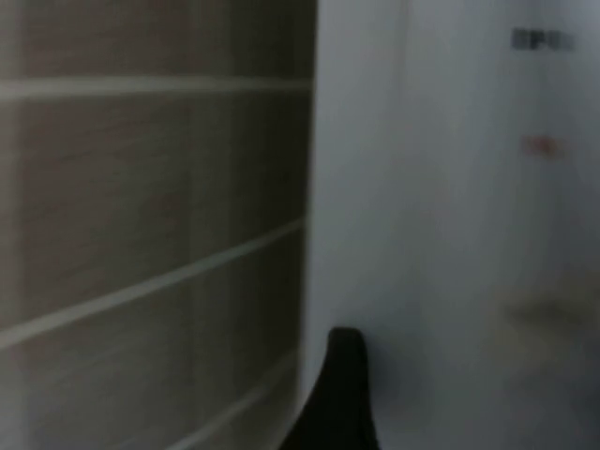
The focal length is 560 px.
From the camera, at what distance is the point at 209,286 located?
168 mm

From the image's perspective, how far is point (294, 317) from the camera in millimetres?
208

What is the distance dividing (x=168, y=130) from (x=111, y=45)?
2.5cm

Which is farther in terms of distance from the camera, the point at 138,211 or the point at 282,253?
the point at 282,253

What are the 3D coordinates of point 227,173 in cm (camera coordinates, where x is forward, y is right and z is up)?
(17.1, -2.1, 1.8)

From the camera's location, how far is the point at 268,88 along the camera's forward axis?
187mm

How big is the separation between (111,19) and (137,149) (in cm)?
3.1

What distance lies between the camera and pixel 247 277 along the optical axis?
0.598 feet

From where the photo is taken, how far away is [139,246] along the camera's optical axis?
145 millimetres

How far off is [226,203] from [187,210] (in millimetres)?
17

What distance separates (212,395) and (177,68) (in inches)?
3.76

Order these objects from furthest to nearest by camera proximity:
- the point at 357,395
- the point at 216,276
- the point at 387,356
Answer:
the point at 216,276 → the point at 387,356 → the point at 357,395

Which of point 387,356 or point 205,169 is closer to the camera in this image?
point 387,356

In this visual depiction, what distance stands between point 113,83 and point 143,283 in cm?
5.0

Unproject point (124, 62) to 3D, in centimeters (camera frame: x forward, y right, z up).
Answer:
(13.8, -4.2, 4.1)

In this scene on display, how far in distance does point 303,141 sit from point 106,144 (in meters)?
0.085

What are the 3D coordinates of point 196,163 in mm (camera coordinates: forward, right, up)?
(160, -28, 20)

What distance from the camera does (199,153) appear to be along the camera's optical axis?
161mm

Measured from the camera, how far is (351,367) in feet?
0.310

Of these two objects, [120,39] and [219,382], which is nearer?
[120,39]

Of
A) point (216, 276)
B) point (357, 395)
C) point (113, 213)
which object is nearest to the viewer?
point (357, 395)

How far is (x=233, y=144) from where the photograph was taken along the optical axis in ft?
0.568

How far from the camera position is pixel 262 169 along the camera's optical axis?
186 millimetres
